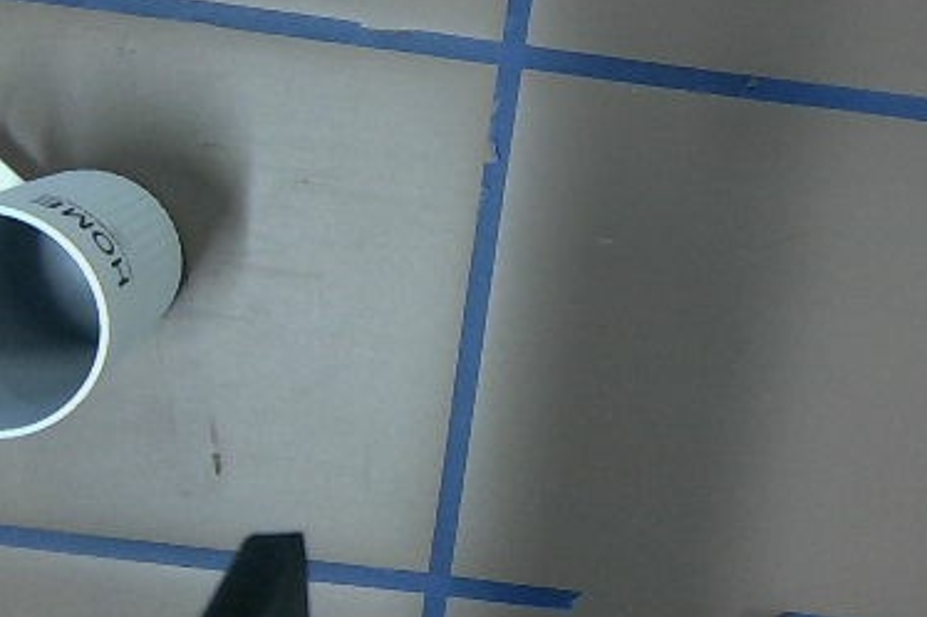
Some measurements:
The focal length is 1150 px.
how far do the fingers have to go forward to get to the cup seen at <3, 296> 312 mm.
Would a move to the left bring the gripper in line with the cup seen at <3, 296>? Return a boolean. True
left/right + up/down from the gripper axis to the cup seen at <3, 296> Left: 245 mm, down: 39 mm.
